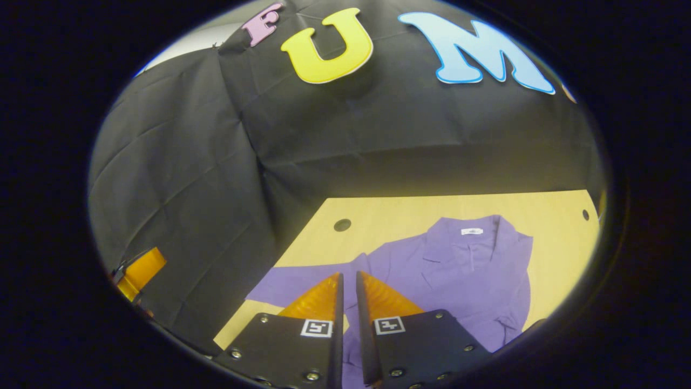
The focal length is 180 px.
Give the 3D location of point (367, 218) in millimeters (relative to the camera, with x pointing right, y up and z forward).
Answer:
(63, -66, 515)

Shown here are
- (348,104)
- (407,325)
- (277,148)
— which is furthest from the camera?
(277,148)

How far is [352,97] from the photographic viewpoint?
407mm

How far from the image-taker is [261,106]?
1.744 ft

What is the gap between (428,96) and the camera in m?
0.32

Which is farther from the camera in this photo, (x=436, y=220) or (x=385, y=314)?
(x=436, y=220)

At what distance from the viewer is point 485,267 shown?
0.24m

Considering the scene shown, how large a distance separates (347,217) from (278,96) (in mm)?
543

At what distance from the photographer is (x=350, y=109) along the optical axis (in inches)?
17.15

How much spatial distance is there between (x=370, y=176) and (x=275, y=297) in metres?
0.49

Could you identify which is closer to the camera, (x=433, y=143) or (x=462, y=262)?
(x=462, y=262)

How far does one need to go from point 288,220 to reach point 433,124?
787mm

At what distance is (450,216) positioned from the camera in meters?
0.40

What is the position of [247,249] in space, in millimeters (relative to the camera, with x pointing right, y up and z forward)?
(-511, -295, 762)

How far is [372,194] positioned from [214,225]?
712 mm

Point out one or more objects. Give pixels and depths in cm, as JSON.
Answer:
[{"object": "wooden table", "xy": [410, 208], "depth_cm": 49.5}, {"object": "purple collared garment", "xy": [459, 269], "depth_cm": 26.7}]

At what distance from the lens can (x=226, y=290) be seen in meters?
0.64

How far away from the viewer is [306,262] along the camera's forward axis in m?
0.42
